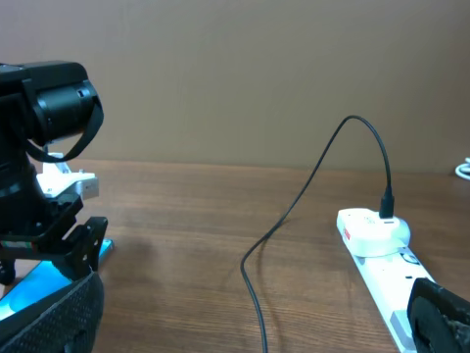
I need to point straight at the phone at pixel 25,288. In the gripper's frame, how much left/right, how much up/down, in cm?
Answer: 24.6 centimetres to the left; 17.7 centimetres down.
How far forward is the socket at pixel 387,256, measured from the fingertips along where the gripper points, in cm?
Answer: About 21.1 centimetres.
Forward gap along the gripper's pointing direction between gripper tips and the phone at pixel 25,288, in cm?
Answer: About 18.1 centimetres.
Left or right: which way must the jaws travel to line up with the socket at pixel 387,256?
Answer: Right.
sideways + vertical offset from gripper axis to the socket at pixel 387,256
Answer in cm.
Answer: 14.3 centimetres to the right; 15.5 centimetres down.
